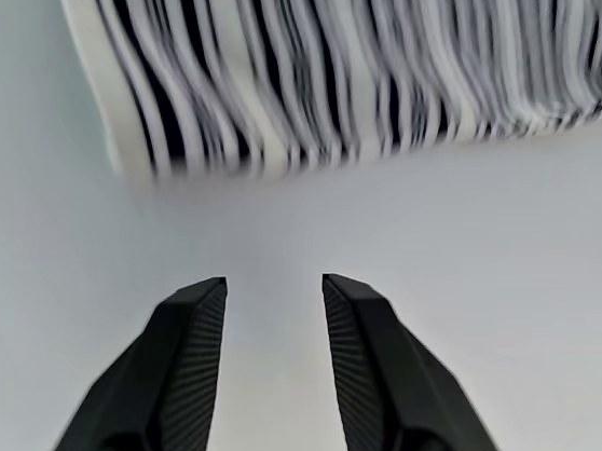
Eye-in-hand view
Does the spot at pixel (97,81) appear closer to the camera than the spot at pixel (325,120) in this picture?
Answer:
Yes
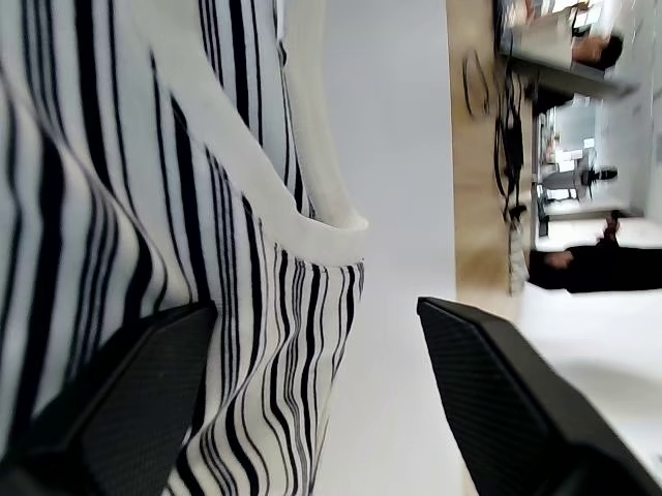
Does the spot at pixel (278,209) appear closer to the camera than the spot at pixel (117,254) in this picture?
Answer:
No
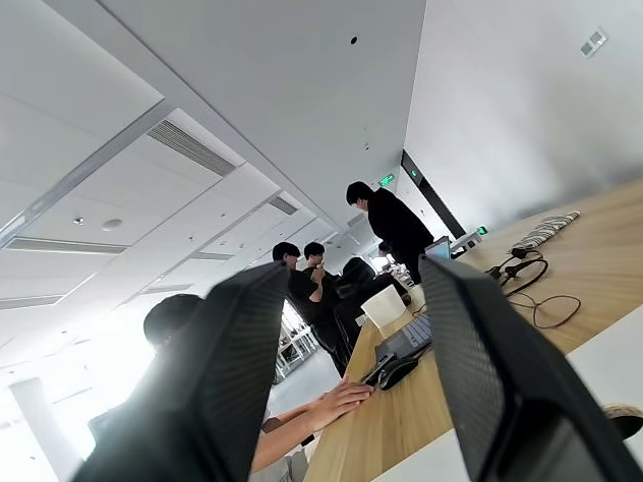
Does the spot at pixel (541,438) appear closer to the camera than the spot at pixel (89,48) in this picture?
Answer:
Yes
